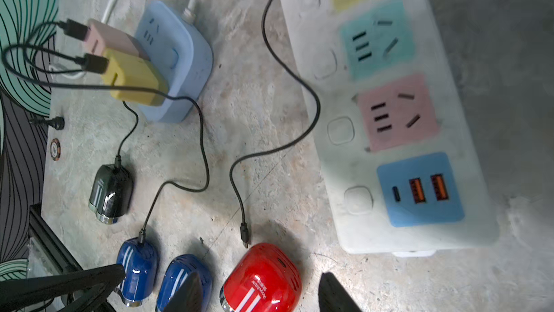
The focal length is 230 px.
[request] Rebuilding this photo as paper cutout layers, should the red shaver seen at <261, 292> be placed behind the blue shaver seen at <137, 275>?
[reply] no
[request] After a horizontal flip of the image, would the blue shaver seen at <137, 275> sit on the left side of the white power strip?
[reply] no
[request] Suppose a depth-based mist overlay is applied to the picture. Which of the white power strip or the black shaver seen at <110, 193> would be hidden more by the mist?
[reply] the black shaver
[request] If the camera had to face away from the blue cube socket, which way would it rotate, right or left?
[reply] right
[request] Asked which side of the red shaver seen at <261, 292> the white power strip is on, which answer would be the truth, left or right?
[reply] right
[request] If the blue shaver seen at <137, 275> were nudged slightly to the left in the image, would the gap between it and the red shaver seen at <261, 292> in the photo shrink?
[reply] no
